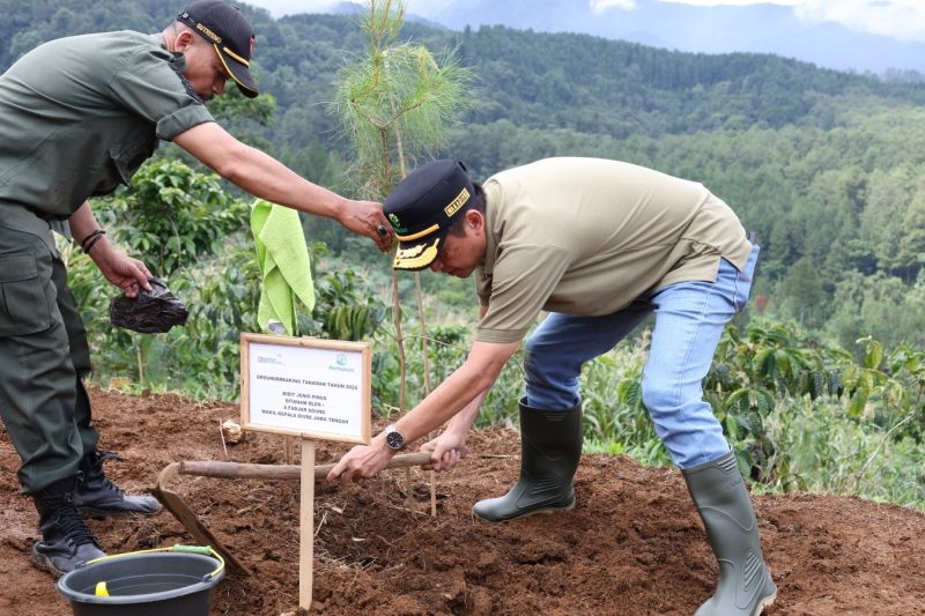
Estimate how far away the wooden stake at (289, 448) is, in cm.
339.6
